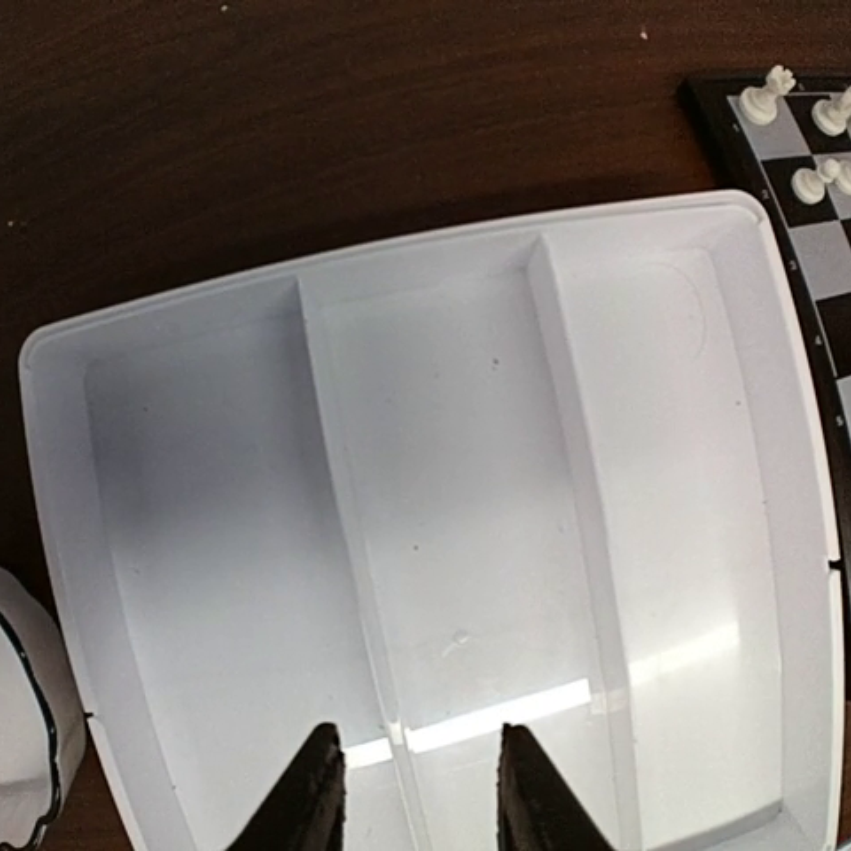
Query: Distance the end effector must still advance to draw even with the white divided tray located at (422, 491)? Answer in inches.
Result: 4.8 in
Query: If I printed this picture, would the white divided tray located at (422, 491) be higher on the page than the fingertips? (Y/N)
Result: Y
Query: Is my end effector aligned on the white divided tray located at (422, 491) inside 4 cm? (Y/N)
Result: Y
